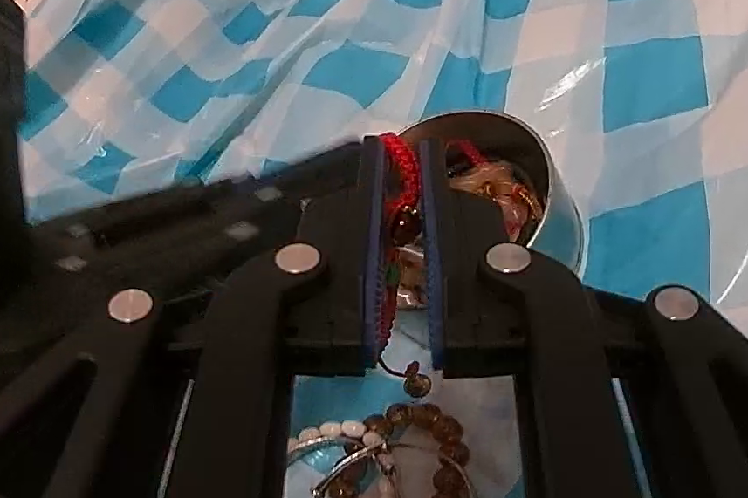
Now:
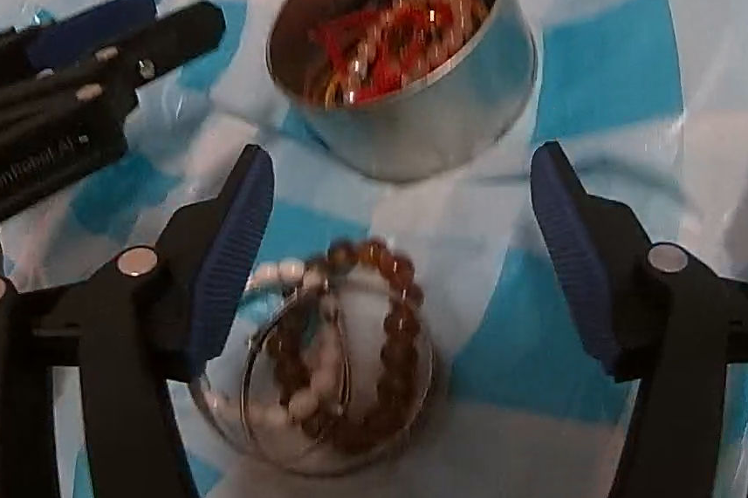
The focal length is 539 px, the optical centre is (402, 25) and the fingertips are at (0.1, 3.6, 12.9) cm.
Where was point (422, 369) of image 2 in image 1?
out of view
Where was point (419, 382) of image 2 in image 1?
out of view
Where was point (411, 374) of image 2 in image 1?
out of view
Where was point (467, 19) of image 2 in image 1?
[520, 203]
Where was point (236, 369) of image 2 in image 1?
out of view
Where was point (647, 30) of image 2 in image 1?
[685, 220]
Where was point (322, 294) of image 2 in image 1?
[379, 452]
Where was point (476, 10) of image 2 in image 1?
[528, 198]
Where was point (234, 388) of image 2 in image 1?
out of view
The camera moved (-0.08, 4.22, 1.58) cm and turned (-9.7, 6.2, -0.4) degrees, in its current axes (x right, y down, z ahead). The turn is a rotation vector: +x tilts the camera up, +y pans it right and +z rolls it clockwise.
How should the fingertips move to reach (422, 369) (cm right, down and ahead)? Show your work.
Match in image 1: out of view, so can't triangulate
Estimated depth ≈ 13.6 cm
Right of the camera ≈ 0.6 cm
Down from the camera ≈ 10.2 cm
Offset = (right, down, depth) − fingertips = (0.6, 10.2, 13.6) − (0.1, 3.6, 12.9) = (0.5, 6.6, 0.7) cm
Would the fingertips close on that exact spot? no
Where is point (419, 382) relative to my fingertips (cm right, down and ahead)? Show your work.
Match in image 1: out of view, so can't triangulate
Estimated depth ≈ 13.3 cm
Right of the camera ≈ 0.5 cm
Down from the camera ≈ 10.5 cm
Offset = (right, down, depth) − fingertips = (0.5, 10.5, 13.3) − (0.1, 3.6, 12.9) = (0.4, 6.9, 0.4) cm
Would the fingertips close on that exact spot? no
